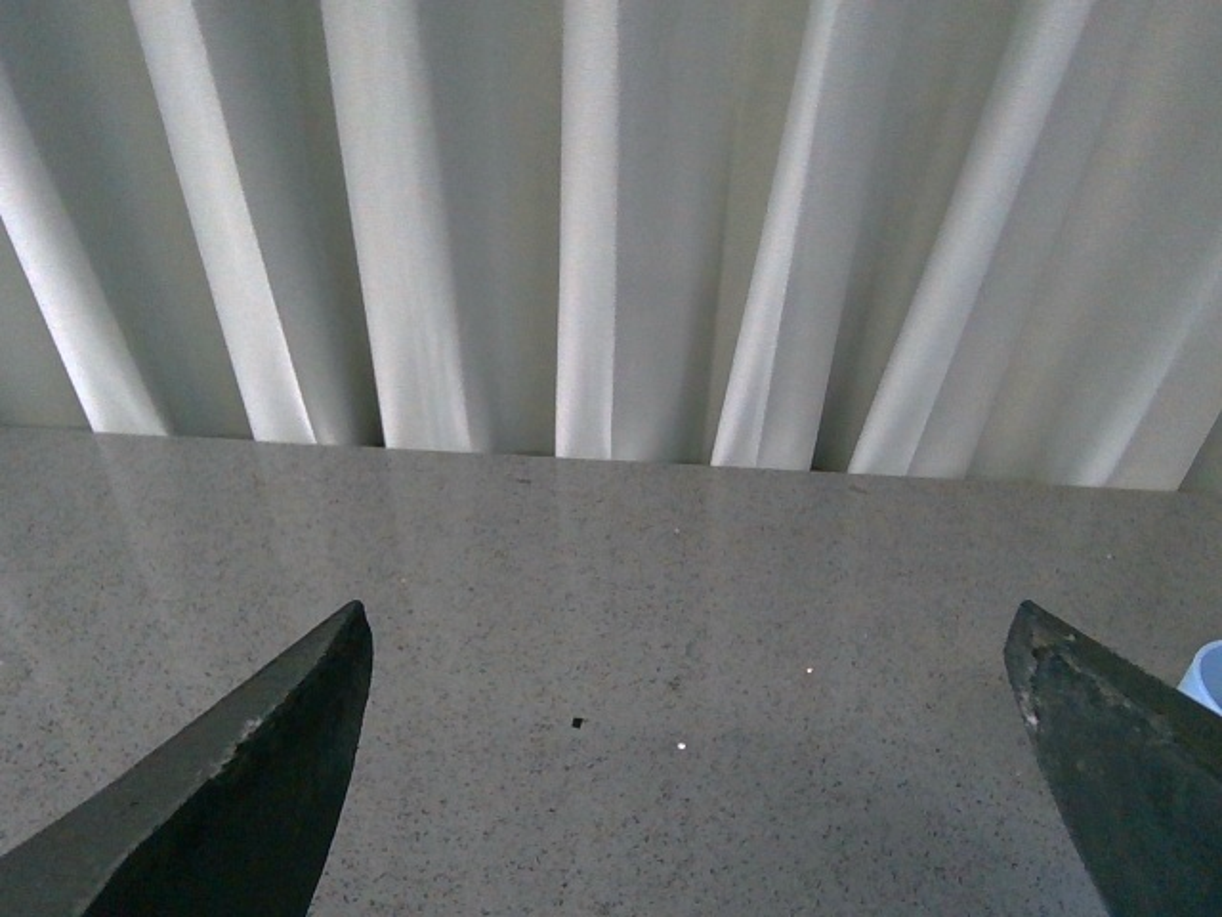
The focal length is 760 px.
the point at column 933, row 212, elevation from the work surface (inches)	8.6
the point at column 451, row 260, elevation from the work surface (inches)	7.0
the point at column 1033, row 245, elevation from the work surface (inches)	8.0
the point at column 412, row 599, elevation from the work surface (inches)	0.0
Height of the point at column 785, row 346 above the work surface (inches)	4.8
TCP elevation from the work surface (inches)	10.8
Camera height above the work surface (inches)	13.6
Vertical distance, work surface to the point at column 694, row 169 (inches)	9.7
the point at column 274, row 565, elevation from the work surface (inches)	0.0
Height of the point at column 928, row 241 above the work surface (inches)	7.9
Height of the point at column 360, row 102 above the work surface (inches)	11.3
